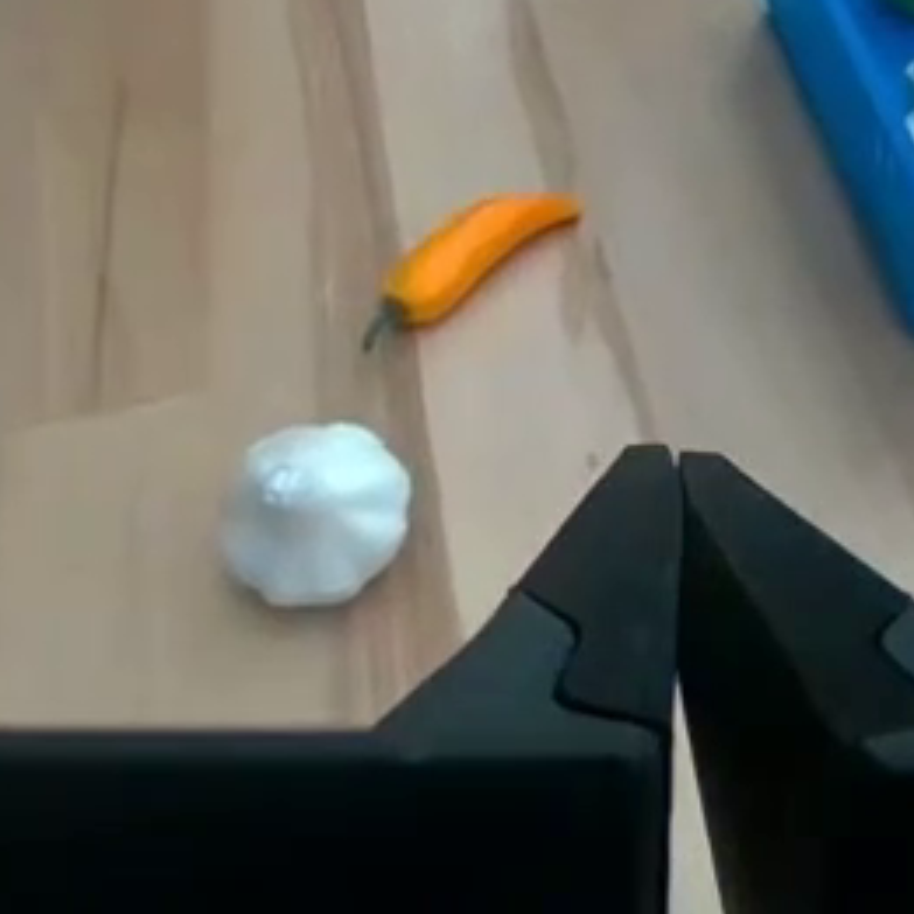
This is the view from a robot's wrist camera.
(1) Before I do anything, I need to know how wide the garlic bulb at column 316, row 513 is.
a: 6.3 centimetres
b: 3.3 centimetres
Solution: b
